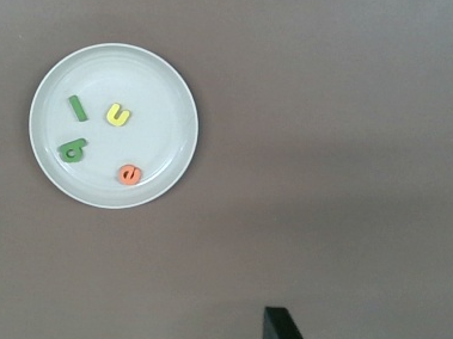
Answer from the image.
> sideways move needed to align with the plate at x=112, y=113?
45 mm to the left.
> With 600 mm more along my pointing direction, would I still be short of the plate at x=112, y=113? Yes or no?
No.
